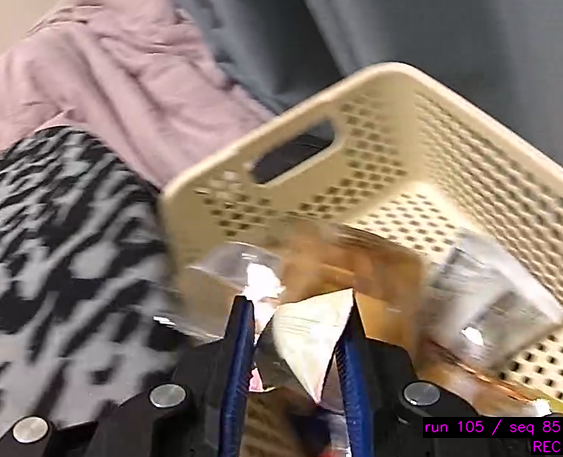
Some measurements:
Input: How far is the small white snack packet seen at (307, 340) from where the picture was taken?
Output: The small white snack packet seen at (307, 340) appears at a camera distance of 10.6 cm.
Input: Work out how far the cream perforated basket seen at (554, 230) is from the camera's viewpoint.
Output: From the lens, the cream perforated basket seen at (554, 230) is about 20.6 cm away.
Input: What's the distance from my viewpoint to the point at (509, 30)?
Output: The image puts the point at (509, 30) at a depth of 27.0 cm.
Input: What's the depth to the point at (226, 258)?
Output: The scene depth at the point at (226, 258) is 19.1 cm.
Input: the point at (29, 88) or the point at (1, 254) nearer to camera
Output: Comparing the point at (29, 88) and the point at (1, 254), the smaller distance from the camera belongs to the point at (1, 254).
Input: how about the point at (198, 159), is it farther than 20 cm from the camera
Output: yes
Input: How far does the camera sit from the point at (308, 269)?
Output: Measured from the camera, the point at (308, 269) is 18.8 cm away.
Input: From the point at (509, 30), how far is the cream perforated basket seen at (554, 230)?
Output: As the crow flies, the point at (509, 30) to the cream perforated basket seen at (554, 230) is 15.7 cm.
